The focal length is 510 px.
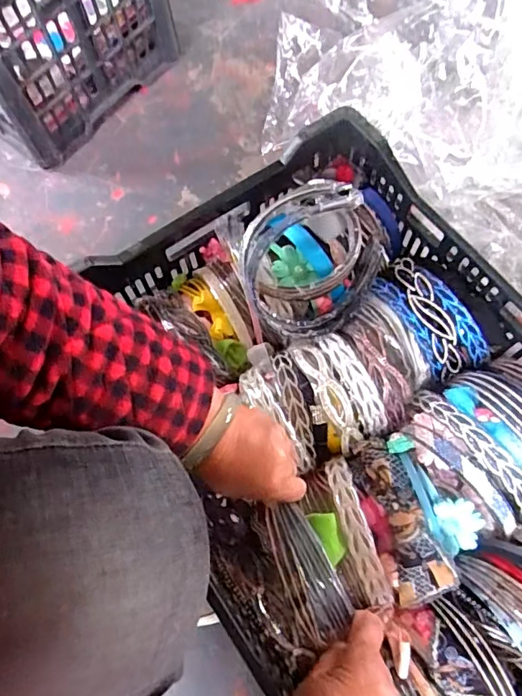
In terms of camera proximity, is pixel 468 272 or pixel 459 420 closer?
pixel 459 420

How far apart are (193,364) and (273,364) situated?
6.67 inches

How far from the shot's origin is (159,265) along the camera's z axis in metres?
0.577

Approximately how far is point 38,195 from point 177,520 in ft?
2.557

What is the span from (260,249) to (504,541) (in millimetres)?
358

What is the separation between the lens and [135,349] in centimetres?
34.7

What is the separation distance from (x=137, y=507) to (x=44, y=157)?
0.799 m

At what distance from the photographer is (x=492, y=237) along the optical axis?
0.677 metres

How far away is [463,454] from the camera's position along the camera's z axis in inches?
18.22

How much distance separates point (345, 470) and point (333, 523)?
0.058m

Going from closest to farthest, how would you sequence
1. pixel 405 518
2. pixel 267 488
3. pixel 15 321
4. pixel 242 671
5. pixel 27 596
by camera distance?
pixel 27 596
pixel 15 321
pixel 267 488
pixel 405 518
pixel 242 671

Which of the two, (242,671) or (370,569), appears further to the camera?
(242,671)

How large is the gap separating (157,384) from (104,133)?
694 mm

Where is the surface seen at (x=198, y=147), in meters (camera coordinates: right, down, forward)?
(-0.106, -0.339, 0.860)

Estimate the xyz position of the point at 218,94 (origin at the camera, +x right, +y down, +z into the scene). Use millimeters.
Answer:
(-76, -449, 901)

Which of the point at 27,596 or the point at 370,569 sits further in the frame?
the point at 370,569

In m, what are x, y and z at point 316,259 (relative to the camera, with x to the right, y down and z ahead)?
(0.059, -0.096, 0.550)

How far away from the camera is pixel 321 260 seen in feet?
1.802

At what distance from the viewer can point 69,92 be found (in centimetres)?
80.7

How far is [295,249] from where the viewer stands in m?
0.552

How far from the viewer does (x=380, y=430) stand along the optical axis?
0.525m

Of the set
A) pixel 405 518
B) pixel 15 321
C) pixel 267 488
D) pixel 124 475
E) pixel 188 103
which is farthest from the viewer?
pixel 188 103

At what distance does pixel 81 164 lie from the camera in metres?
0.868
